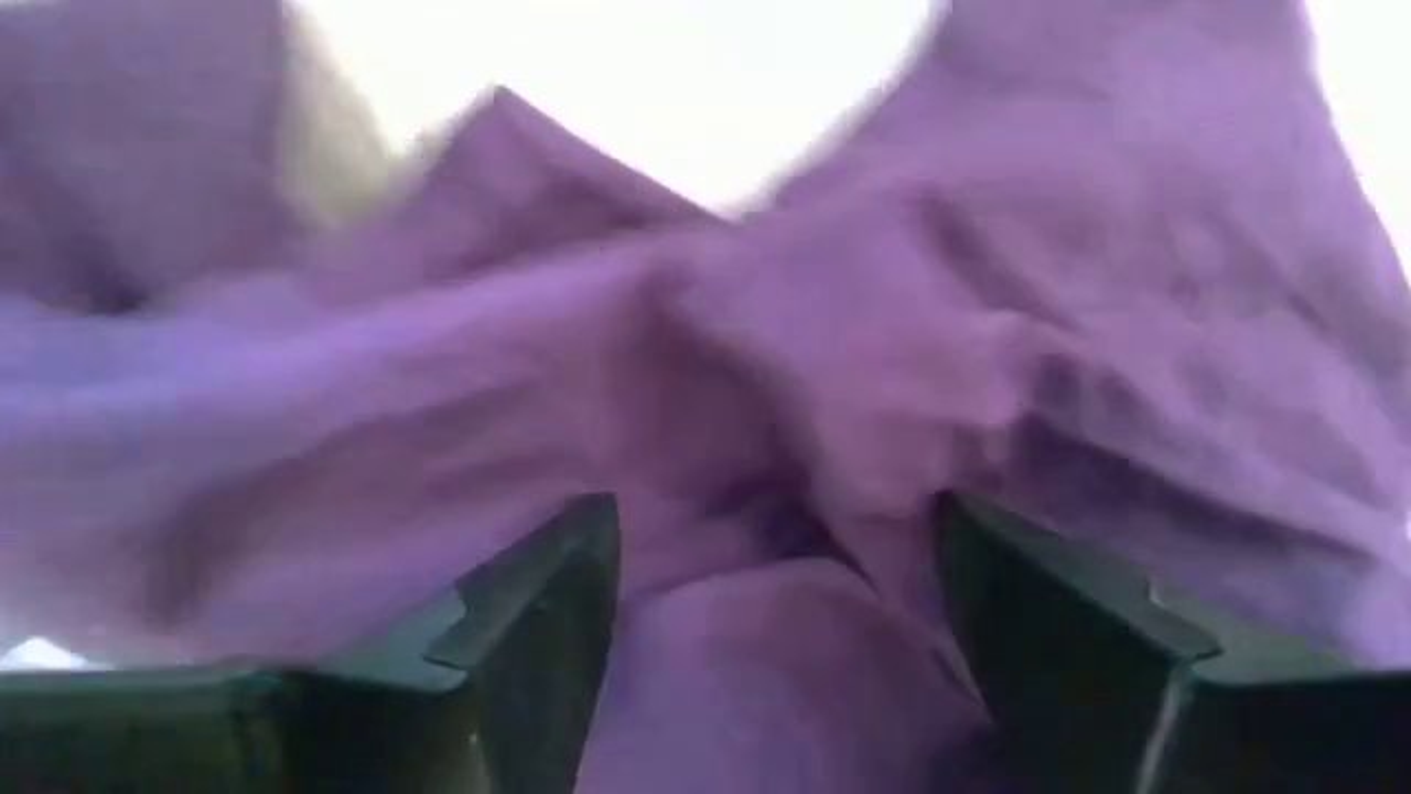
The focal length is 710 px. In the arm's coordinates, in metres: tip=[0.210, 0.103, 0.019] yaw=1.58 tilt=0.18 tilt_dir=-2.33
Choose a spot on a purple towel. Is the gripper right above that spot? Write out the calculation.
Purple towel: at (882, 373)
Spot straight below the gripper: (789, 497)
Error right in the image ≈ 0.014 m
Error up in the image ≈ 0.022 m
Image right, in the arm's axes = (cos(yaw), sin(yaw)) = (cos(1.58), sin(1.58)) = (-0.009, 1.000)
Image up, in the arm's axes = (-sin(yaw), cos(yaw)) = (-1.000, -0.009)
Move = error right × image right + error up × image up = 0.014 × (-0.009, 1.000) + 0.022 × (-1.000, -0.009) = (-0.022, 0.014) m
New position = tip + move = (0.210, 0.103) + (-0.022, 0.014) = (0.188, 0.117) m
Length of the move = √((-0.022)² + 0.014²) = 0.026 m
Lined up (within 0.02 m)? 0.026 ≥ 0.02, so no
